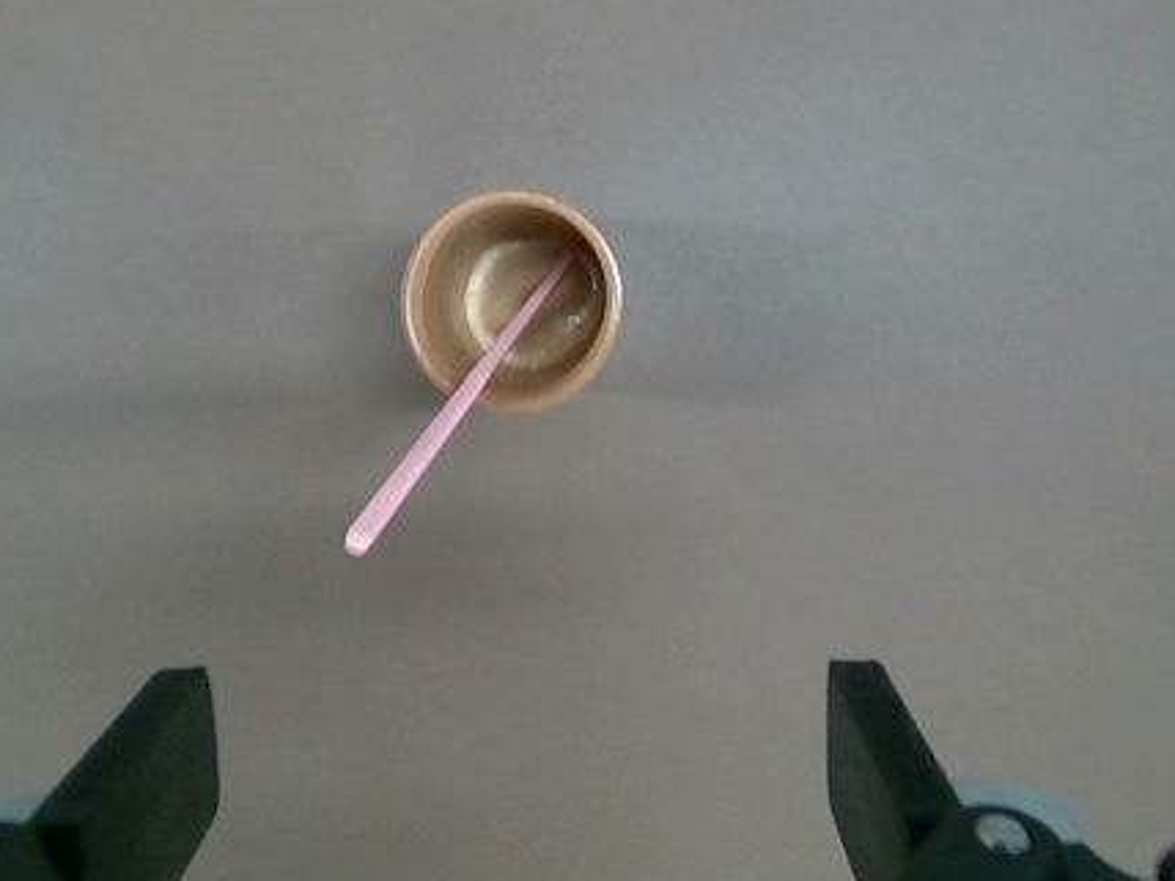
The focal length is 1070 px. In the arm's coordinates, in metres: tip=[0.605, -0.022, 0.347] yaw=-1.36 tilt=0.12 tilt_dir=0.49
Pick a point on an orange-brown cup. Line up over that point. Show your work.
Orange-brown cup: pixel (490, 251)
Going straight down, the gripper lands at: (588, 425)
Gap right in the picture ≈ -0.044 m
Gap up in the picture ≈ 0.083 m
Picture right, in the arm's axes = (cos(yaw), sin(yaw)) = (cos(-1.36), sin(-1.36)) = (0.209, -0.978)
Picture up, in the arm's axes = (-sin(yaw), cos(yaw)) = (0.978, 0.209)
Move = gap right × picture right + gap up × picture up = -0.044 × (0.209, -0.978) + 0.083 × (0.978, 0.209) = (0.072, 0.060) m
Target = tip + move = (0.605, -0.022) + (0.072, 0.060) = (0.677, 0.038) m
Distance to move = √(0.072² + 0.060²) = 0.094 m
Lined up before moving (within 0.02 m)? 0.094 ≥ 0.02, so no
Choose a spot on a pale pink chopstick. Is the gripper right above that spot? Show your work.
Pale pink chopstick: pixel (415, 459)
Going straight down, the gripper lands at: (588, 425)
Gap right in the picture ≈ -0.050 m
Gap up in the picture ≈ 0.009 m, after correcting for the viewing angle (in raw pixels, the point is below the landing spot)
Picture right, in the arm's axes = (cos(yaw), sin(yaw)) = (cos(-1.36), sin(-1.36)) = (0.209, -0.978)
Picture up, in the arm's axes = (-sin(yaw), cos(yaw)) = (0.978, 0.209)
Move = gap right × picture right + gap up × picture up = -0.050 × (0.209, -0.978) + 0.009 × (0.978, 0.209) = (-0.002, 0.051) m
Target = tip + move = (0.605, -0.022) + (-0.002, 0.051) = (0.603, 0.029) m
Distance to move = √((-0.002)² + 0.051²) = 0.051 m
Lined up (within 0.02 m)? 0.051 ≥ 0.02, so no
